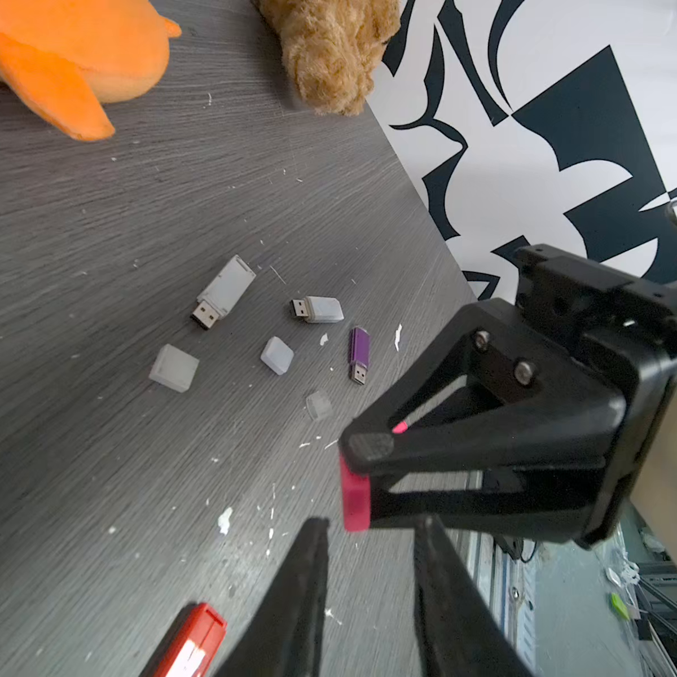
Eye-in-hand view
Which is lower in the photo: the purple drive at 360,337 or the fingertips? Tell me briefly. In the photo, the fingertips appear lower than the purple drive at 360,337.
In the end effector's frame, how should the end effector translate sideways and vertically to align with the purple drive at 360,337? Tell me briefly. It's 0.4 centimetres left and 6.7 centimetres down.
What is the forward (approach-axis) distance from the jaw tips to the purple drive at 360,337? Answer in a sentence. The approach depth from the fingertips to the purple drive at 360,337 is about 22.3 centimetres.
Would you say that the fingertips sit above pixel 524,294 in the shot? No.
